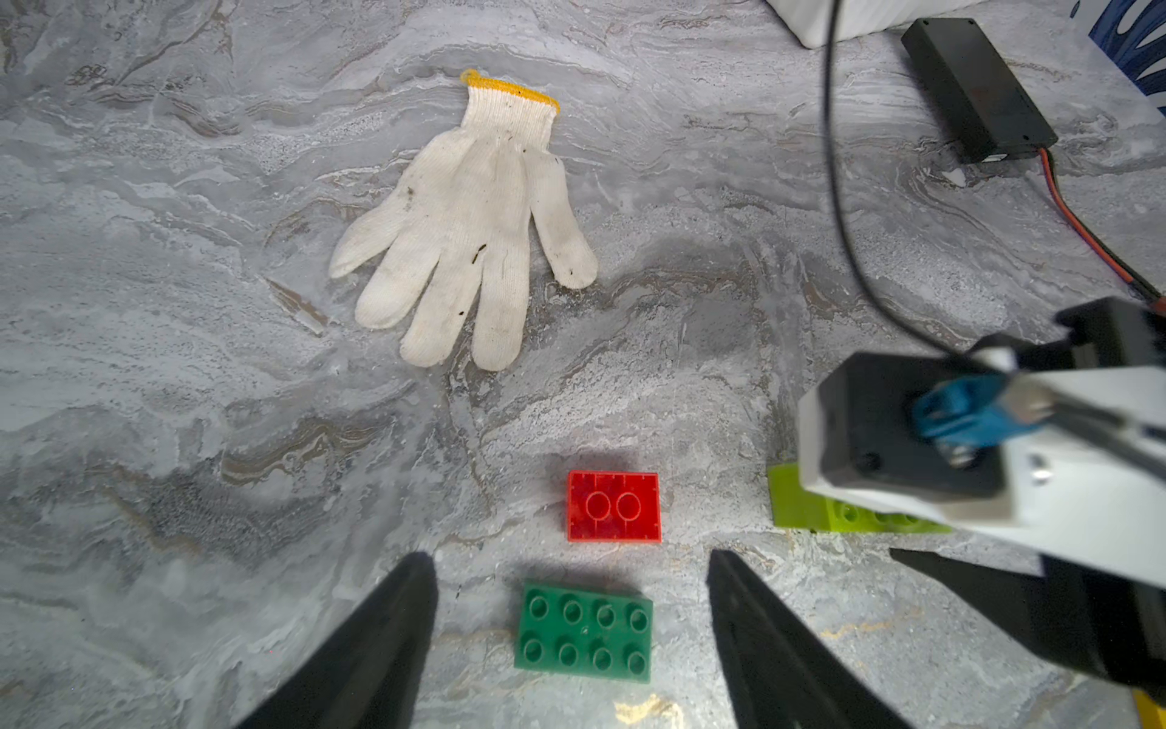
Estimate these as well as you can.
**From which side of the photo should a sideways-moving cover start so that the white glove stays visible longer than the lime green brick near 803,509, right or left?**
Right

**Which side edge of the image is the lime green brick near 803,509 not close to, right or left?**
Left

